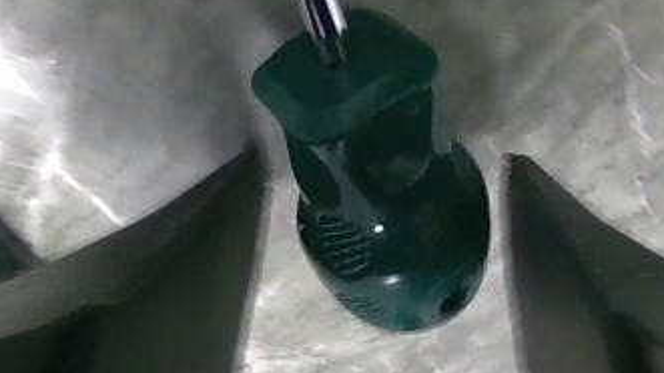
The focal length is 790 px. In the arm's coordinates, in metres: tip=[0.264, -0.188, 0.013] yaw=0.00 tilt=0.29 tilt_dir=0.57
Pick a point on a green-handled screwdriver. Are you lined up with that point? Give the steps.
Green-handled screwdriver: pixel (396, 211)
Where the gripper would land: (381, 168)
Error right in the picture: about -0.001 m
Error up in the picture: about 0.011 m (as if seen from straight overhead; perspective puts the point's pixel below the landing spot)
Picture right, in the arm's axes = (cos(yaw), sin(yaw)) = (cos(0.00), sin(0.00)) = (1.000, 0.000)
Picture up, in the arm's axes = (-sin(yaw), cos(yaw)) = (0.000, 1.000)
Move = error right * picture right + error up * picture up = -0.001 * (1.000, 0.000) + 0.011 * (0.000, 1.000) = (-0.001, 0.011) m
Target = tip + move = (0.264, -0.188) + (-0.001, 0.011) = (0.263, -0.177) m
Length of the move = sqrt((-0.001)^2 + 0.011^2) = 0.011 m
Lined up (within 0.02 m)? 0.011 < 0.02, so yes
